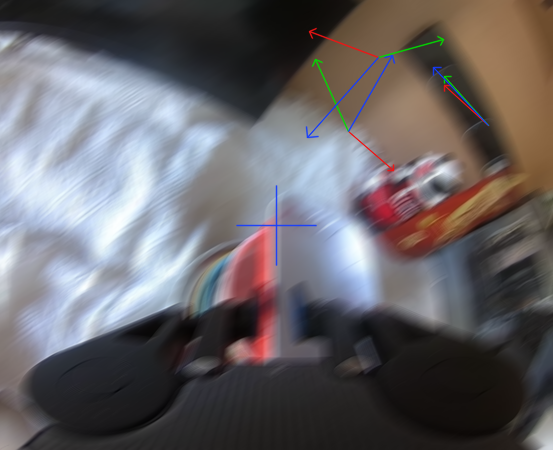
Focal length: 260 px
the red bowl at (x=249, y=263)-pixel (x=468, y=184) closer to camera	red bowl at (x=249, y=263)
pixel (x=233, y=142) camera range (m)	0.350
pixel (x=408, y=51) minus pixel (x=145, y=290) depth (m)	0.075
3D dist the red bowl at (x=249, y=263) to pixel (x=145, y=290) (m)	0.134
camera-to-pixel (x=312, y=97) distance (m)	0.429
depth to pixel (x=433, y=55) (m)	0.304
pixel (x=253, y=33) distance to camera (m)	0.239
